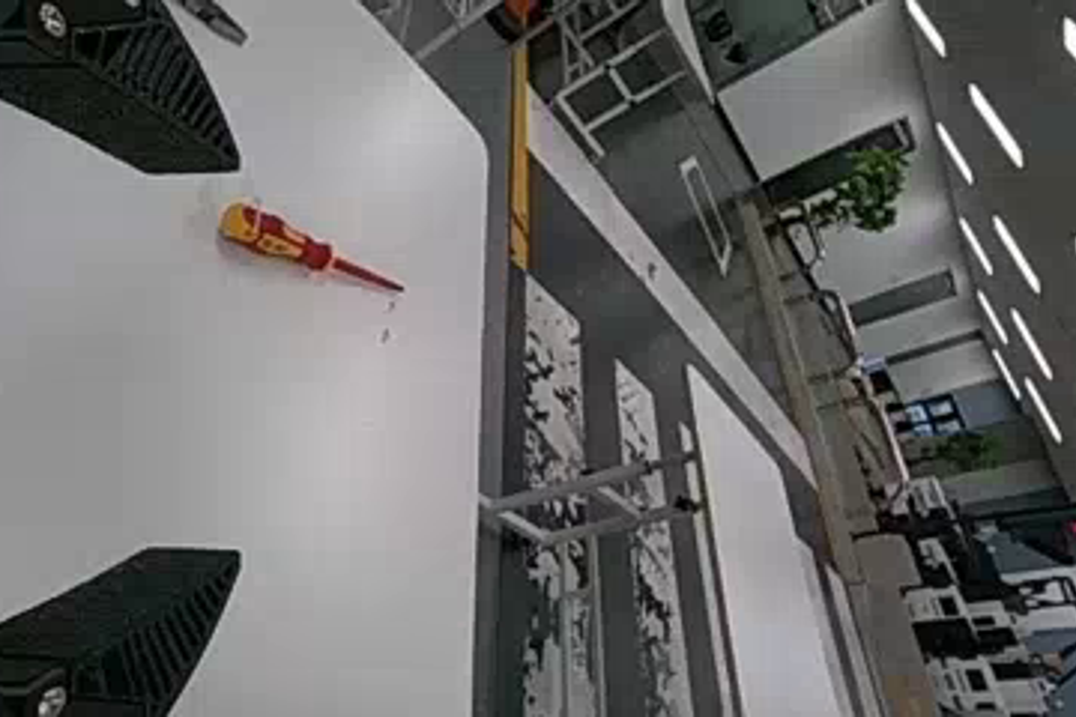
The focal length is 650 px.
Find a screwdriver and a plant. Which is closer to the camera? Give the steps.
Screwdriver: at (252, 228), depth: about 47.5 cm
Plant: at (862, 201), depth: about 766.1 cm
Comparison: 47.5 < 766.1
Answer: screwdriver
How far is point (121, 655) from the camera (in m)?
0.12
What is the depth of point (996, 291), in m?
8.29
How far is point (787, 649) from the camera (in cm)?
123.2
